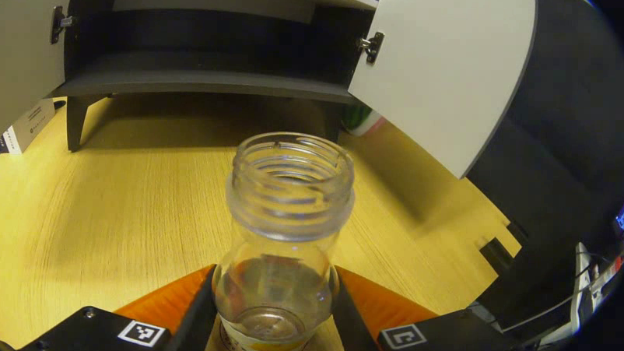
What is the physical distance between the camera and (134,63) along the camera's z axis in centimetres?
28.1

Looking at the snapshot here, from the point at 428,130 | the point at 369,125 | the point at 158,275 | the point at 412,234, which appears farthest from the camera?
the point at 369,125

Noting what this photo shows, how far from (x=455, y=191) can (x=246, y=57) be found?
1.820 ft

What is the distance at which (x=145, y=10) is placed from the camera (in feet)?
1.05

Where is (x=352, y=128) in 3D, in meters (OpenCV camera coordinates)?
(0.087, -0.111, 0.505)

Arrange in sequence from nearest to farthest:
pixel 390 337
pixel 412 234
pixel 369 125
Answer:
pixel 390 337, pixel 412 234, pixel 369 125

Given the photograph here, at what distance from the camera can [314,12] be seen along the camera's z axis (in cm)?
46.7

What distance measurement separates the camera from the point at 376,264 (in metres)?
0.28

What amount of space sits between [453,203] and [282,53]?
536 millimetres

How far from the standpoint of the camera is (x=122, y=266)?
171mm

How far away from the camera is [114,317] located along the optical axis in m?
0.06

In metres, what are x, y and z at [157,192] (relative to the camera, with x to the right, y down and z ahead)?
(-0.184, 0.025, 0.257)

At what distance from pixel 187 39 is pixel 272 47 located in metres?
0.20

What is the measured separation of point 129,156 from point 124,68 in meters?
0.15

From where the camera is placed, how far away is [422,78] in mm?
266

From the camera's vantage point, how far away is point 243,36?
0.46 metres

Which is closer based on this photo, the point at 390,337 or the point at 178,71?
the point at 390,337

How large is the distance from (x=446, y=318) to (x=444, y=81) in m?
0.27

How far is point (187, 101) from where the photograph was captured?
1.473 ft

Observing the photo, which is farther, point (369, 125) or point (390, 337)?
point (369, 125)

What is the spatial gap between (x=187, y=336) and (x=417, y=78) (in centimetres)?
34.5

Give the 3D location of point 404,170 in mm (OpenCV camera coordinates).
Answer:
(191, -11, 490)

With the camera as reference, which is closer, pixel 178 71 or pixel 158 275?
pixel 158 275
